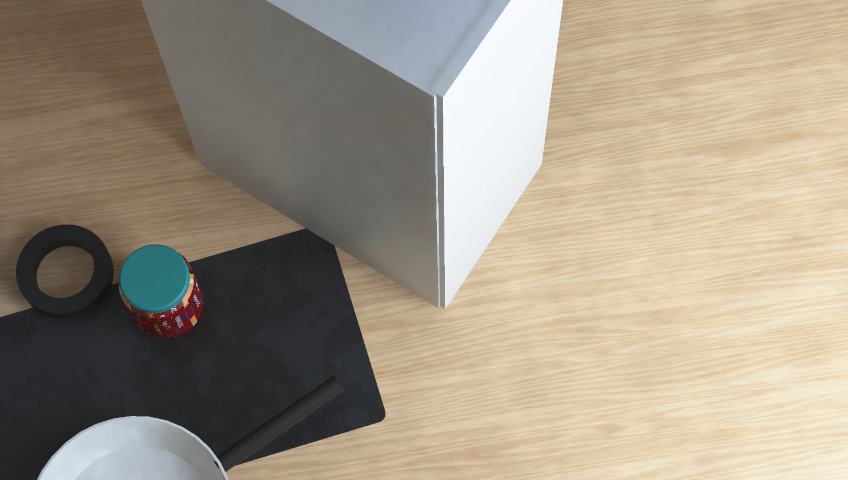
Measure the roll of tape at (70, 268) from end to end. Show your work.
Physical span ≈ 11.4 cm
Opposite edges: (22, 292), (107, 250)
Span in the image = √((107 - 22)² + (292 - 250)²) = 95 px
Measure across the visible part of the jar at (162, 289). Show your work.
Physical span ≈ 8.6 cm
Opposite edges: (127, 307), (193, 274)
Span in the image = √((193 - 127)² + (307 - 274)²) = 74 px
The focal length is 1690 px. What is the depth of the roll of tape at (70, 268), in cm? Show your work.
Distance from the camera = focal length × physical span / span in the image = 1690 × 11.4 / 95 = 202.8 cm
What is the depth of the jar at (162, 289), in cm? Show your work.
Distance from the camera = focal length × physical span / span in the image = 1690 × 8.6 / 74 = 196.4 cm
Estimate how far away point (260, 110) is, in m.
1.818
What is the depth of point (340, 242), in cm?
207.8
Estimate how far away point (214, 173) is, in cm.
214.2
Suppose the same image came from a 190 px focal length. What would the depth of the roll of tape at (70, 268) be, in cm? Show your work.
Distance from the camera = focal length × physical span / span in the image = 190 × 11.4 / 95 = 22.8 cm
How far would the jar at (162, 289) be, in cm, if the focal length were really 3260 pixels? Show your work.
Distance from the camera = focal length × physical span / span in the image = 3260 × 8.6 / 74 = 378.9 cm
